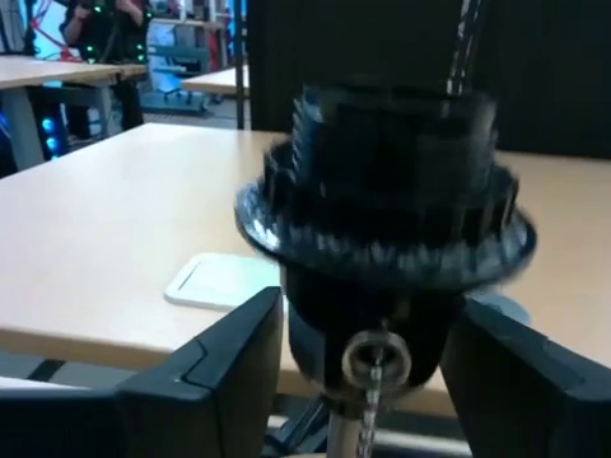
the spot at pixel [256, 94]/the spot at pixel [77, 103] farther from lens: The spot at pixel [77, 103]
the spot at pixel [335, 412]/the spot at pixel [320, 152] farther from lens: The spot at pixel [335, 412]
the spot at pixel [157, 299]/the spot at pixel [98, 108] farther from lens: The spot at pixel [98, 108]
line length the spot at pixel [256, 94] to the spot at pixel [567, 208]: 0.715 metres
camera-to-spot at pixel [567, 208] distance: 0.631 metres
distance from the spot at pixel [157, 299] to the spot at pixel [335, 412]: 0.328 metres
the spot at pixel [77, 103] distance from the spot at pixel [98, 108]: 0.121 metres
